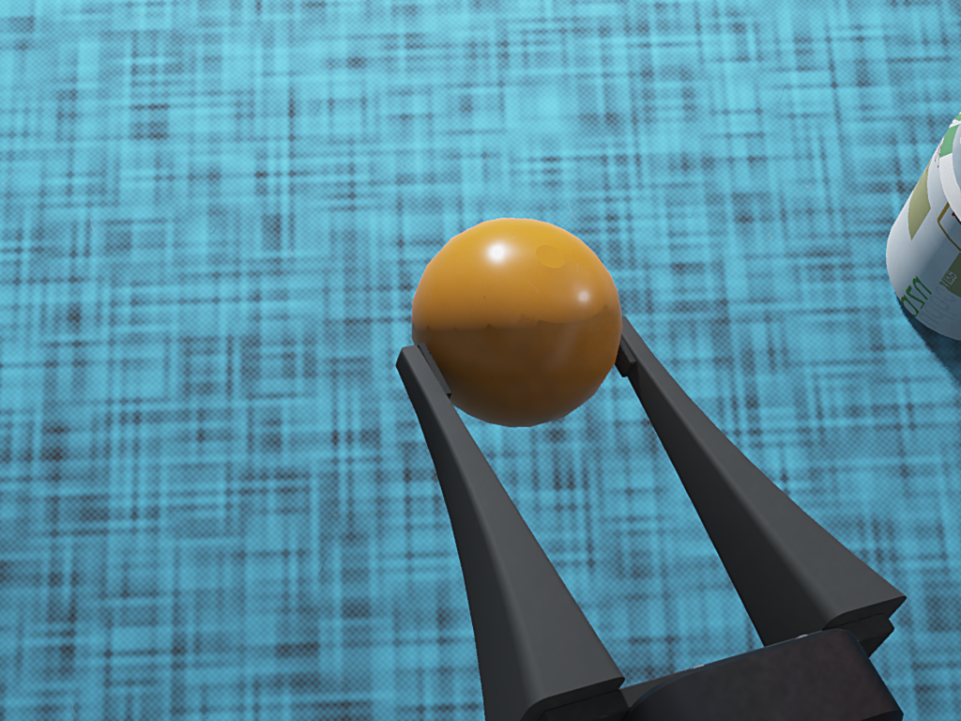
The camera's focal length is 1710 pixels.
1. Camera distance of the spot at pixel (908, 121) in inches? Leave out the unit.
28.0
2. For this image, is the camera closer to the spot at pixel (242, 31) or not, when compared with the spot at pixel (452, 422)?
No.
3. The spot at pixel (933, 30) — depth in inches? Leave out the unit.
28.6
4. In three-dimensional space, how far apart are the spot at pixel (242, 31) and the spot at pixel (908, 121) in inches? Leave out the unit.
11.1
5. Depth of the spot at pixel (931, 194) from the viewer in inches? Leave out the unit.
24.3
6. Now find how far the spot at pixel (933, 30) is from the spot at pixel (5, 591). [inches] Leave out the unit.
17.4
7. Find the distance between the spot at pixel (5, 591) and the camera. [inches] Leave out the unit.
25.2
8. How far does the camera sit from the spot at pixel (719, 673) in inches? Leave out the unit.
16.4
